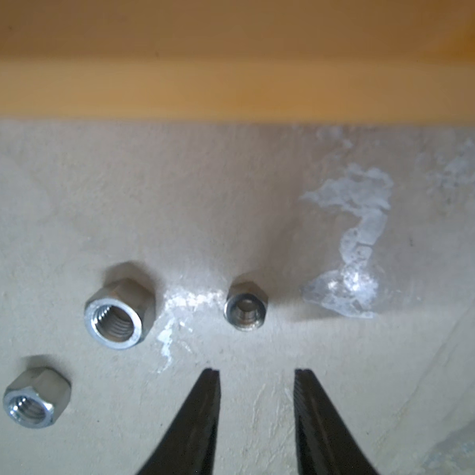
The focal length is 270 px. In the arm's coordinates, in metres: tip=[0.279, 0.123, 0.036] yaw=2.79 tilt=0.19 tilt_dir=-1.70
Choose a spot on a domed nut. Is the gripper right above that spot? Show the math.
Domed nut: at (246, 302)
Going straight down, the gripper lands at: (261, 335)
Offset right in the image ≈ -0.007 m
Offset up in the image ≈ 0.019 m
Image right, in the arm's axes = (cos(yaw), sin(yaw)) = (cos(2.79), sin(2.79)) = (-0.939, 0.344)
Image up, in the arm's axes = (-sin(yaw), cos(yaw)) = (-0.344, -0.939)
Move = offset right · image right + offset up · image up = -0.007 · (-0.939, 0.344) + 0.019 · (-0.344, -0.939) = (0.000, -0.020) m
New position = tip + move = (0.279, 0.123) + (0.000, -0.020) = (0.279, 0.103) m
Length of the move = √(0.000² + (-0.020)²) = 0.02000 m
Lined up (within 0.02 m)? 0.02000 ≥ 0.02, so no
